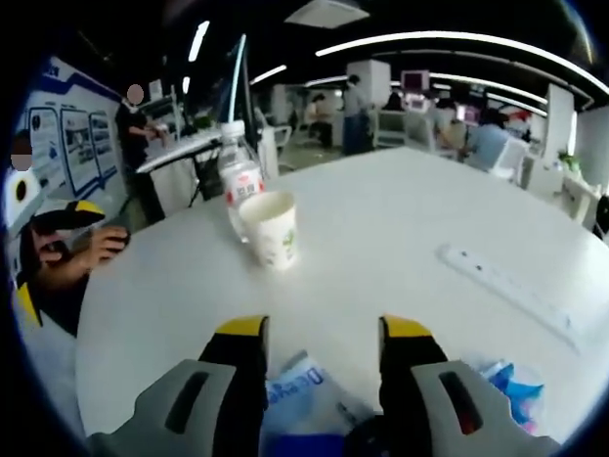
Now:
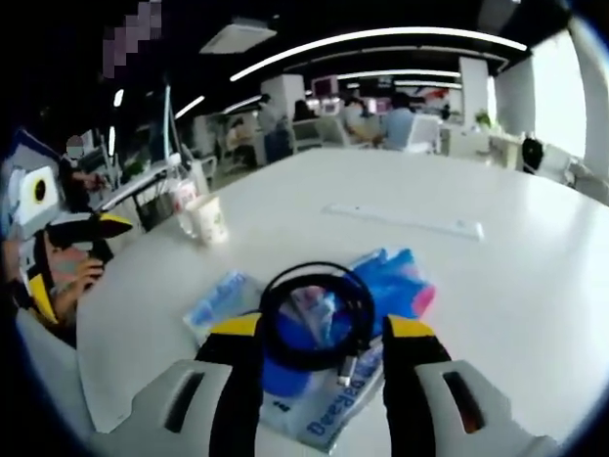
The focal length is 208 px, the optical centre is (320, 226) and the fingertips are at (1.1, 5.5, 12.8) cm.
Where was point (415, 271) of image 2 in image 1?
[541, 407]
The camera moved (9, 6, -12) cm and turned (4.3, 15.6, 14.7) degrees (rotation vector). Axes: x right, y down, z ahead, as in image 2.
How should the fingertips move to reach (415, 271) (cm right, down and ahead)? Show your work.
Same point in image 1: (541, 407)
Lens distortion: too large to triangulate
Depth by eye ≈ 20.5 cm
Right of the camera ≈ 10.4 cm
Down from the camera ≈ 4.9 cm
Offset = (right, down, depth) - fingertips = (10.4, 4.9, 20.5) - (1.1, 5.5, 12.8) = (9.3, -0.6, 7.7) cm
Would closing now pinch that exact spot? no
